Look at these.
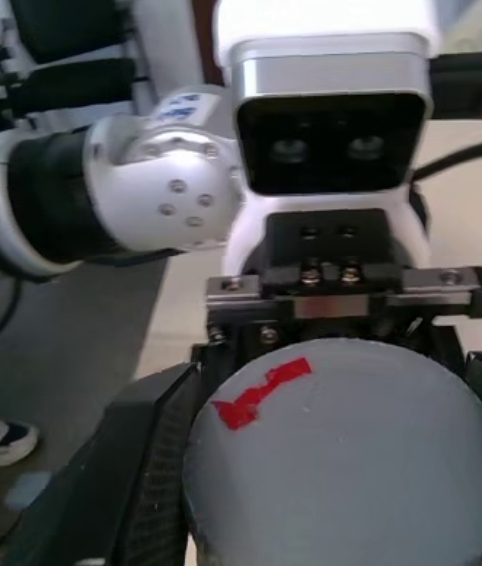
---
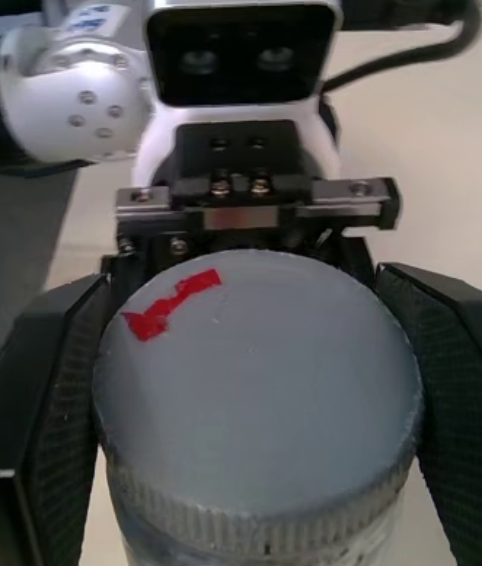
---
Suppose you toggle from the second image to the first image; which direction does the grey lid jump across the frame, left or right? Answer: right
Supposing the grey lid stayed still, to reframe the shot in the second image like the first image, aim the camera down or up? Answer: up
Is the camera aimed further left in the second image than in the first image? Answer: no
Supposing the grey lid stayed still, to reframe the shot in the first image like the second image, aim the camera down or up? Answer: down
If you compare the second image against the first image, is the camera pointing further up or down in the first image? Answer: up
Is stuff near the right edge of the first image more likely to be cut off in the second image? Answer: no
